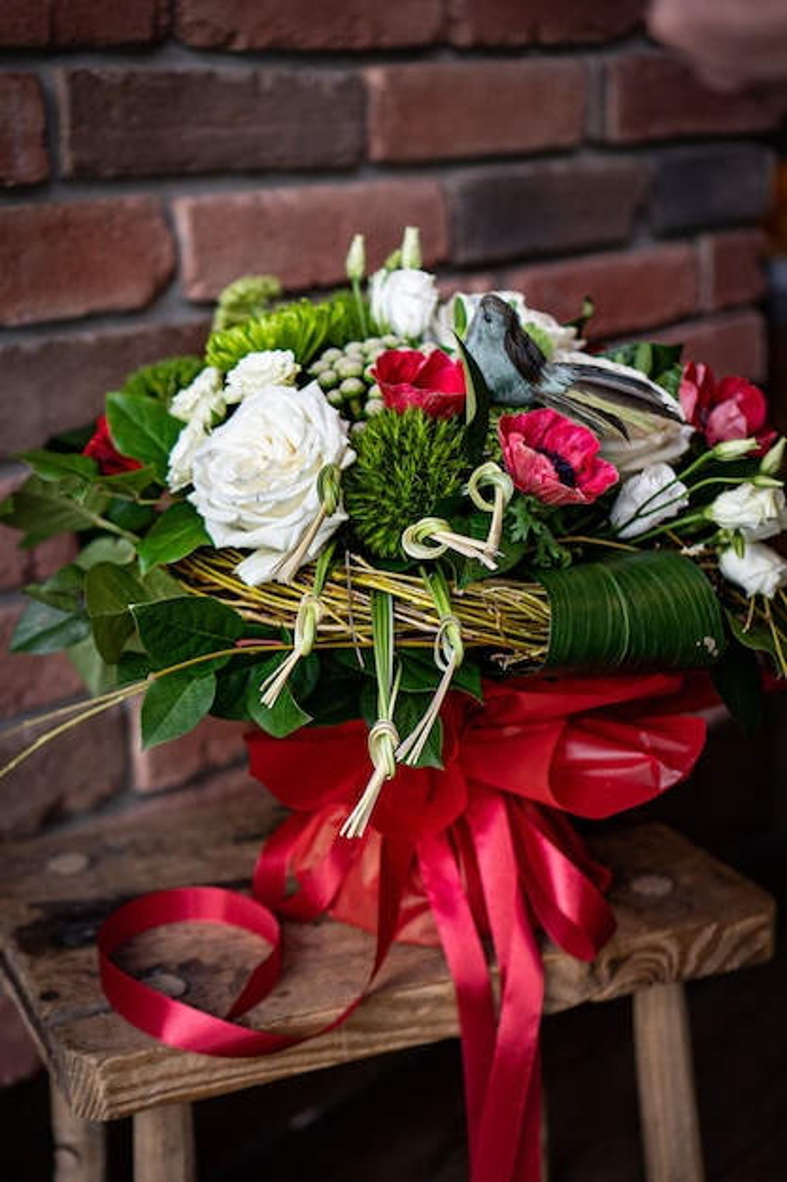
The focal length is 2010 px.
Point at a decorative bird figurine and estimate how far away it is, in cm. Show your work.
Position in the image: (559, 378)
Edge pixels: (467, 337), (680, 422)
Apparent span = √((680 − 467)² + (422 − 337)²) = 229 px
True span ≈ 11.7 cm
Distance = focal length × true span / apparent span = 2010 × 11.7 / 229 = 102.7 cm
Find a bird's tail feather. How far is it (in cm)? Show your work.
Position in the image: (623, 391)
Edge pixels: (572, 372), (680, 410)
Apparent span = √((680 − 572)² + (410 − 372)²) = 114 px
True span ≈ 5.8 cm
Distance = focal length × true span / apparent span = 2010 × 5.8 / 114 = 102.3 cm
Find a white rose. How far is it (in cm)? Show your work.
Position in the image: (270, 474)
Edge pixels: (238, 573), (312, 382)
Apparent span = √((312 − 238)² + (573 − 382)²) = 205 px
True span ≈ 10.3 cm
Distance = focal length × true span / apparent span = 2010 × 10.3 / 205 = 101.0 cm
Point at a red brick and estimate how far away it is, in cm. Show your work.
Position in the image: (208, 121)
Edge pixels: (61, 125), (363, 118)
Apparent span = √((363 − 61)² + (125 − 118)²) = 302 px
True span ≈ 19.4 cm
Distance = focal length × true span / apparent span = 2010 × 19.4 / 302 = 129.1 cm
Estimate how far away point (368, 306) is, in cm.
115.8
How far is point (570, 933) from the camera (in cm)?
110.8
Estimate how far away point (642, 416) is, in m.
1.03
